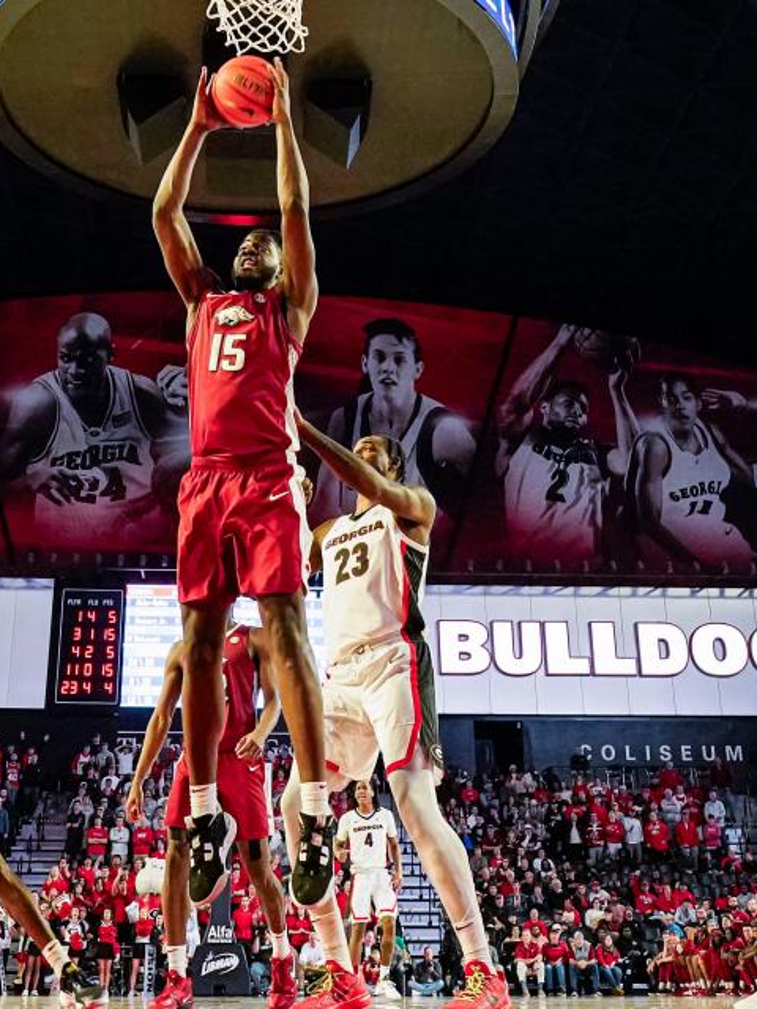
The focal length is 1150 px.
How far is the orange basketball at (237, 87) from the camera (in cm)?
432.8
